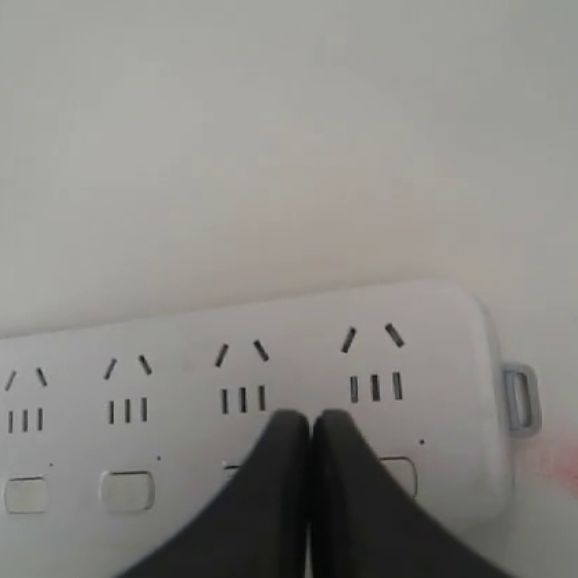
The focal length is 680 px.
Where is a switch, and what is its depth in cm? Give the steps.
Position in the image: (128, 491)
Endpoints: (126, 473), (126, 512)
Apparent size = 512 - 473 = 39 px
Physical size ≈ 1.2 cm
Depth = focal length × physical size / apparent size = 680 × 1.2 / 39 = 20.9 cm
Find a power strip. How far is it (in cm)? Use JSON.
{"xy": [97, 433], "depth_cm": 22.5}
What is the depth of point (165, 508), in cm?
21.1
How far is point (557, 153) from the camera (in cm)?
20.7
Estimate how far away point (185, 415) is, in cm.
21.4
